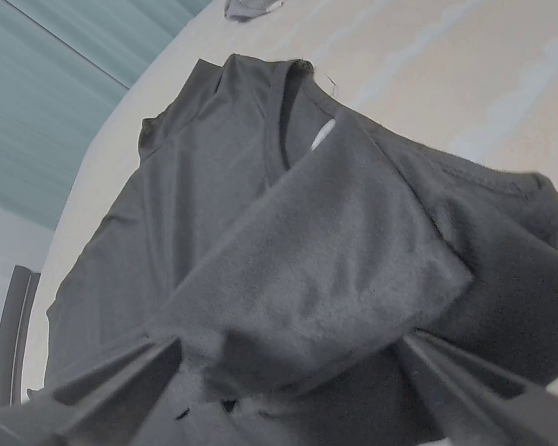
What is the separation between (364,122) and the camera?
0.421 feet

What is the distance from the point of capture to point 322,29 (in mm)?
198

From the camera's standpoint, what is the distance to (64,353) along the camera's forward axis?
0.28m

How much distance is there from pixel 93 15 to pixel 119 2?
165mm

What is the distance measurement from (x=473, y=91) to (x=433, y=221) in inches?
2.97

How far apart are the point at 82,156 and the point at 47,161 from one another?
12.00 inches

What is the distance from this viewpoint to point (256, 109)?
0.19 meters

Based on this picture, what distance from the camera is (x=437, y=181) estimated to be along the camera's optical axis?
91mm

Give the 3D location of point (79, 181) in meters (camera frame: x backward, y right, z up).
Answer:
(-0.829, -0.780, 0.153)

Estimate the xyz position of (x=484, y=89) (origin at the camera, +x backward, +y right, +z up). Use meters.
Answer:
(-0.093, 0.100, 0.064)

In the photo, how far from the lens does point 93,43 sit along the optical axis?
3.469 feet

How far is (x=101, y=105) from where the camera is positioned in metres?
1.35

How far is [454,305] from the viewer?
0.240 ft

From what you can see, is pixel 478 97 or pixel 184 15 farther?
pixel 184 15

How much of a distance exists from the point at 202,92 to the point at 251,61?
0.351ft

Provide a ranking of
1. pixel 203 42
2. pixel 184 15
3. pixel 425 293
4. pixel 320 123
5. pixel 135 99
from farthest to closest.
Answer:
pixel 184 15, pixel 135 99, pixel 203 42, pixel 320 123, pixel 425 293

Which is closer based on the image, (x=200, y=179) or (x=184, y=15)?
(x=200, y=179)

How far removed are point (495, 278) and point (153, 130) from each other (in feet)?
1.27

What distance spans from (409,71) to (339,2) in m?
0.16

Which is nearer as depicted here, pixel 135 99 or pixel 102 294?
pixel 102 294

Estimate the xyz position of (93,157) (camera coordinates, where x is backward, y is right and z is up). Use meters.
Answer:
(-0.810, -0.699, 0.239)

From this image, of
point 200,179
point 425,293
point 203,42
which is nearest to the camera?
point 425,293

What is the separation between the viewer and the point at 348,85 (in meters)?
0.15
